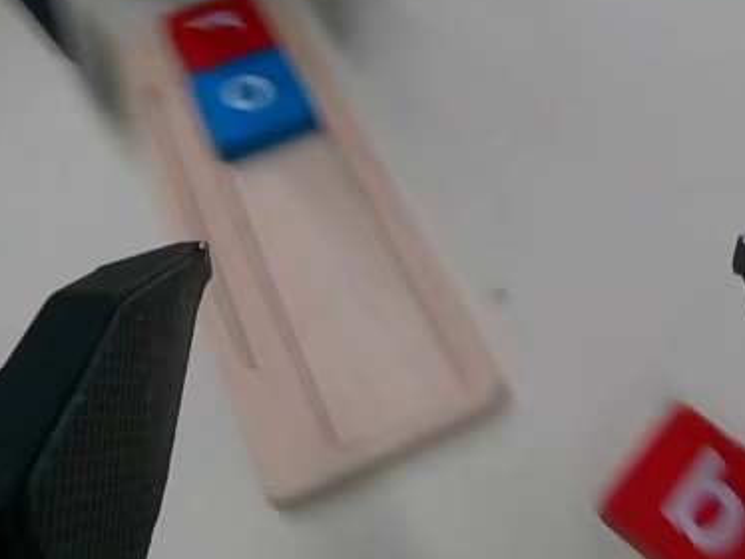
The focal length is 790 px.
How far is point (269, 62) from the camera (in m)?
0.255
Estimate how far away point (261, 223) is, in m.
0.225
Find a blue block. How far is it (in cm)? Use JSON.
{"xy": [253, 104], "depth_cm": 24.4}
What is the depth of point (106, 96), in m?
0.259
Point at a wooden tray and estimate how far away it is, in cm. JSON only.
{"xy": [351, 351], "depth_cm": 20.3}
